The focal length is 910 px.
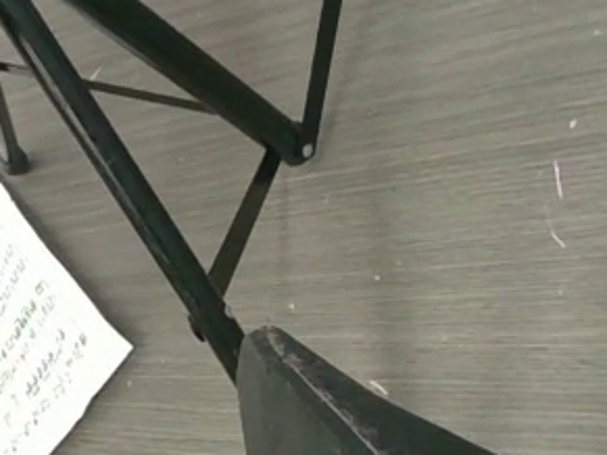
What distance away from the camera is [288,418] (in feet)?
0.39

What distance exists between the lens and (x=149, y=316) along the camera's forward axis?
1.613ft

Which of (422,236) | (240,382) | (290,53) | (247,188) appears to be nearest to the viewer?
(240,382)

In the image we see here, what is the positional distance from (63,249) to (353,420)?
18.33 inches

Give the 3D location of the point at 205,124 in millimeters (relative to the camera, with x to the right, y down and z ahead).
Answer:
(-56, -58, 515)

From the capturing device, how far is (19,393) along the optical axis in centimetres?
51.8

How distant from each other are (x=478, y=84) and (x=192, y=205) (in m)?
0.16

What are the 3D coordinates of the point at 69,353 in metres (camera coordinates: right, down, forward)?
(-0.133, 0.073, 0.504)

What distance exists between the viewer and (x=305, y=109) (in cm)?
47.0

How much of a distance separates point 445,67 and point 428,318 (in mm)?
120

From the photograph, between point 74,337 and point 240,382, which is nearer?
point 240,382

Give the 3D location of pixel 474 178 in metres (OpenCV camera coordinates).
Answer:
(0.071, -0.021, 0.424)

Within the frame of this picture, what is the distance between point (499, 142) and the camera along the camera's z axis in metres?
0.42

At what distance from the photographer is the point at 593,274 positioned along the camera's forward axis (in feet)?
1.27

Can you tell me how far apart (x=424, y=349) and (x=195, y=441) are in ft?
0.41

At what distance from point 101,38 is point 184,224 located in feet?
0.55

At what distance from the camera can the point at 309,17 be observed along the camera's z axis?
50.4 cm

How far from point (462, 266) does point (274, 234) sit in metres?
0.10

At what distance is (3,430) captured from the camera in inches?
20.21

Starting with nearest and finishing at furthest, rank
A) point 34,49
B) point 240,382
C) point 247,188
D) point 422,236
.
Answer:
point 240,382, point 34,49, point 422,236, point 247,188

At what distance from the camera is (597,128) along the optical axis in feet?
1.33

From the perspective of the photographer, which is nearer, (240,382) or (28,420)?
(240,382)
